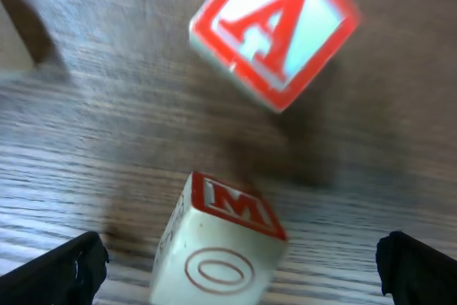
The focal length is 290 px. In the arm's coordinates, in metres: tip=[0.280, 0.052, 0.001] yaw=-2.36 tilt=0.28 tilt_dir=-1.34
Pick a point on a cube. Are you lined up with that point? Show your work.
Cube: pixel (271, 40)
Going straight down, the gripper lands at: (242, 247)
Error right in the picture ≈ 0.004 m
Error up in the picture ≈ 0.062 m
Picture right, in the arm's axes = (cos(yaw), sin(yaw)) = (cos(-2.36), sin(-2.36)) = (-0.710, -0.704)
Picture up, in the arm's axes = (-sin(yaw), cos(yaw)) = (0.704, -0.710)
Move = error right * picture right + error up * picture up = 0.004 * (-0.710, -0.704) + 0.062 * (0.704, -0.710) = (0.041, -0.047) m
New position = tip + move = (0.280, 0.052) + (0.041, -0.047) = (0.321, 0.005) m
Distance to move = sqrt(0.041^2 + (-0.047)^2) = 0.062 m
Lined up (within 0.02 m)? 0.062 >= 0.02, so no
